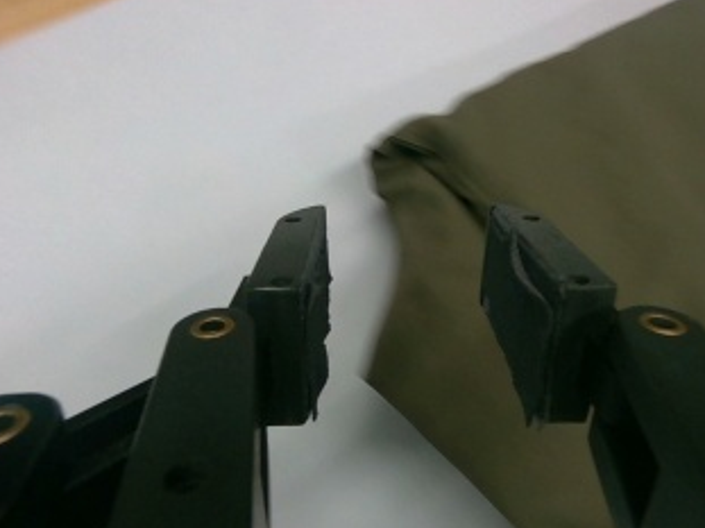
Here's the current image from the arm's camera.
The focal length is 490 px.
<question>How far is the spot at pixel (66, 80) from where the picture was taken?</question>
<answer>roughly 7.9 inches</answer>
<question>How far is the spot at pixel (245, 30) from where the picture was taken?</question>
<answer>roughly 8.4 inches</answer>
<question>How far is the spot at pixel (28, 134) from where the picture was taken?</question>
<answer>roughly 7.5 inches</answer>
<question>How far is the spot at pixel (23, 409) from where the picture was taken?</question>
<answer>roughly 2.5 inches</answer>
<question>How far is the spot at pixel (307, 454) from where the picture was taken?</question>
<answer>roughly 5.9 inches</answer>
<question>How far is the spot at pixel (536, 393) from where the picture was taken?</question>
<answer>roughly 3.2 inches</answer>
